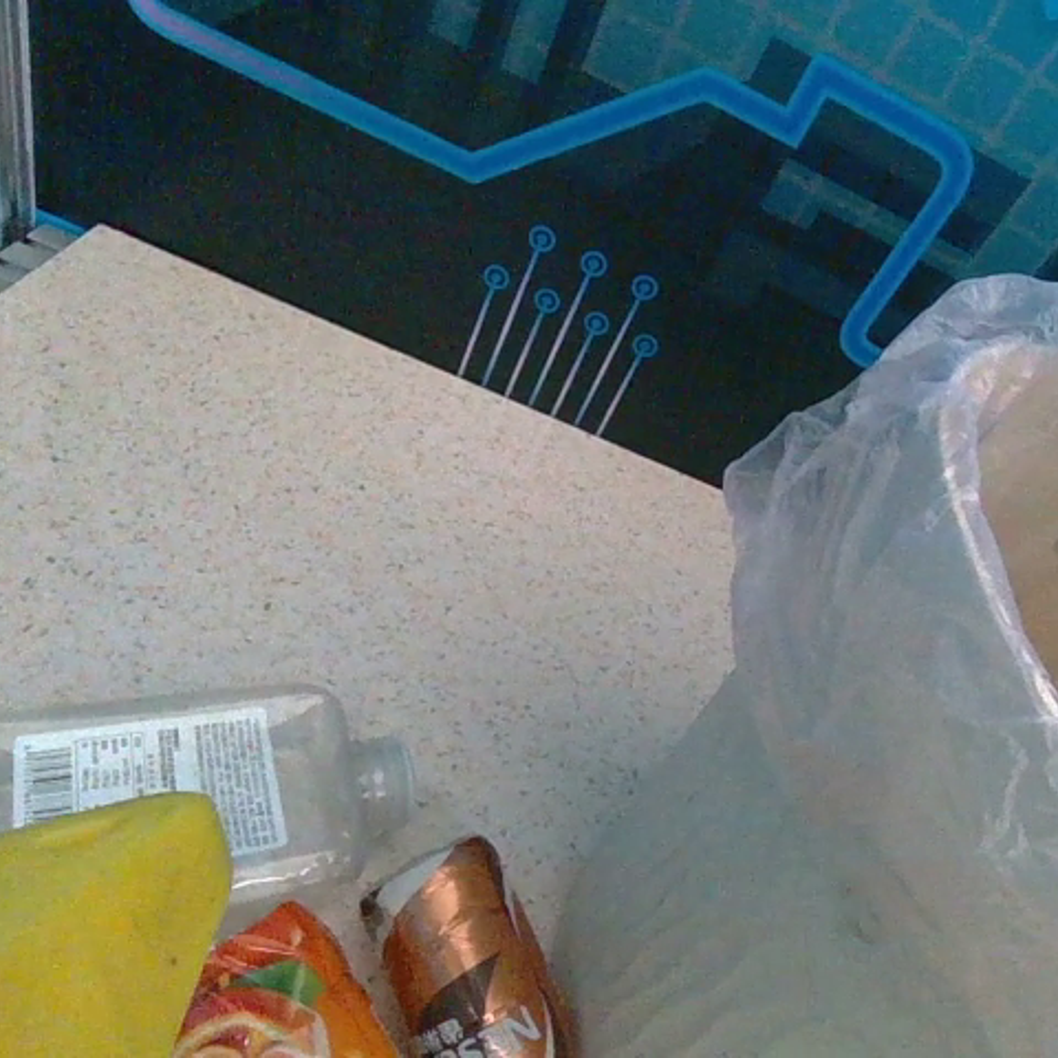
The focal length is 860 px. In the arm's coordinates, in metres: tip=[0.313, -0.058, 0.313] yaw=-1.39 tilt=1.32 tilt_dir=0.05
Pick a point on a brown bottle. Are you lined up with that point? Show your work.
Brown bottle: at (466, 959)
Going straight down, the gripper lands: below the picture
Error right in the picture ~ 0.045 m
Error up in the picture ~ 0.074 m
Picture right, in the arm's axes = (cos(yaw), sin(yaw)) = (cos(-1.39), sin(-1.39)) = (0.180, -0.984)
Picture up, in the arm's axes = (-sin(yaw), cos(yaw)) = (0.984, 0.180)
Move = error right * picture right + error up * picture up = 0.045 * (0.180, -0.984) + 0.074 * (0.984, 0.180) = (0.081, -0.031) m
Goal = tip + move = (0.313, -0.058) + (0.081, -0.031) = (0.394, -0.089) m
Length of the move = sqrt(0.081**2 + (-0.031)**2) = 0.087 m
Lined up (within 0.02 m)? 0.087 >= 0.02, so no
